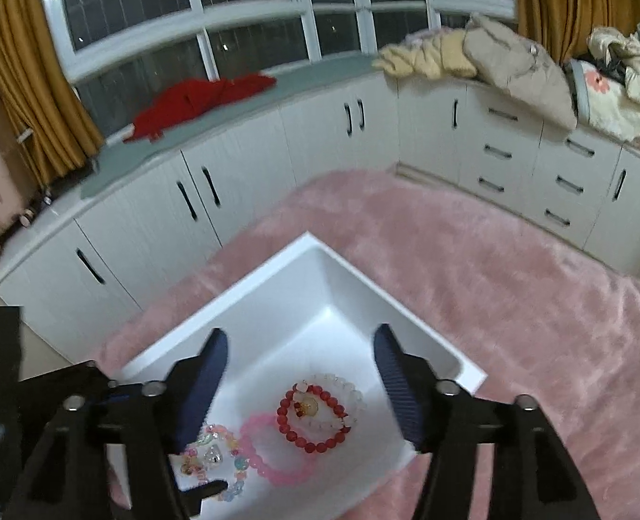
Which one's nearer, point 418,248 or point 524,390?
point 524,390
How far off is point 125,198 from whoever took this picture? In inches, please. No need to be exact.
approx. 24 in
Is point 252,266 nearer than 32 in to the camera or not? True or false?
true
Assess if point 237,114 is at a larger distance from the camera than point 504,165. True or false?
false
